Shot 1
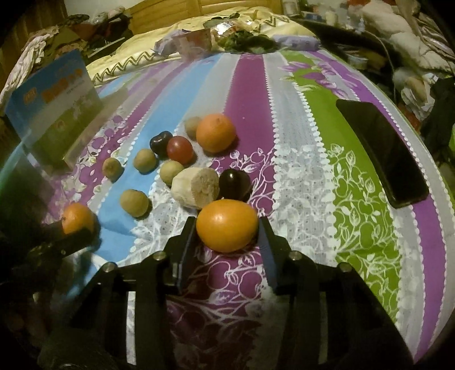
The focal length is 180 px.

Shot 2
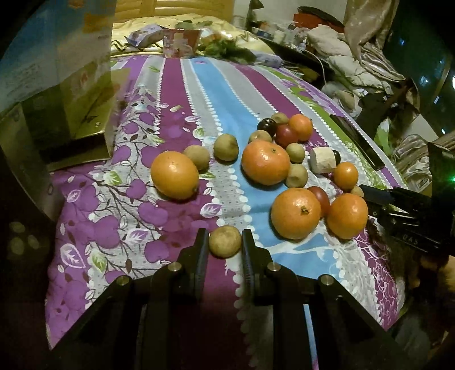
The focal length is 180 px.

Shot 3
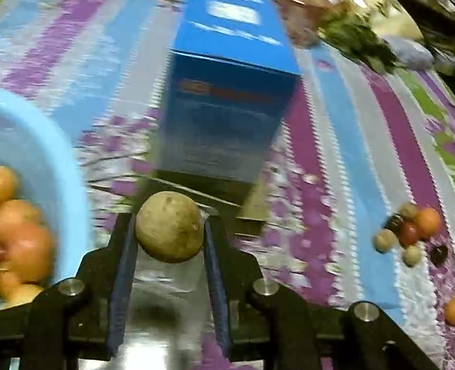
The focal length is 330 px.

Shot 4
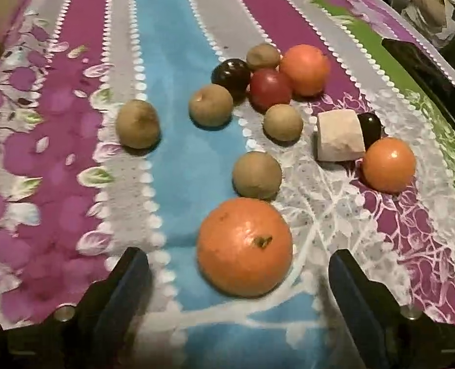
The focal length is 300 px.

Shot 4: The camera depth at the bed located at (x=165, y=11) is 24.9 cm.
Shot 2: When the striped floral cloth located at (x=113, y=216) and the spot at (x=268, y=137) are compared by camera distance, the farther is the spot at (x=268, y=137).
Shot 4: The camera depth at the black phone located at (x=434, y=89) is 25.8 cm.
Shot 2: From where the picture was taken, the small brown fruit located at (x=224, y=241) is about 10.6 cm away.
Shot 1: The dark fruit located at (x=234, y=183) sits 12.7 cm from the camera.
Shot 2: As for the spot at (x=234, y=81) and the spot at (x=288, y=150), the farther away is the spot at (x=234, y=81).
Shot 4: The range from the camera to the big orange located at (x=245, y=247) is 11.4 cm.
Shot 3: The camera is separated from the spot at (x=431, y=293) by 33.6 cm.
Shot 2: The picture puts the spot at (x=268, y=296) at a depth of 6.3 cm.
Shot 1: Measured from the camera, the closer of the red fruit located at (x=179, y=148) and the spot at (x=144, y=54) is the red fruit located at (x=179, y=148).
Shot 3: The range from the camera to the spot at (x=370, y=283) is 33.4 cm.
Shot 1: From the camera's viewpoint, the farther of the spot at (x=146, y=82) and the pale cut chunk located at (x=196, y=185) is the spot at (x=146, y=82).
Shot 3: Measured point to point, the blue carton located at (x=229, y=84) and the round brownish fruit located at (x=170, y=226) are 11.5 cm apart.
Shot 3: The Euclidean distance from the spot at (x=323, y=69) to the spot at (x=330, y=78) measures 2.9 cm.
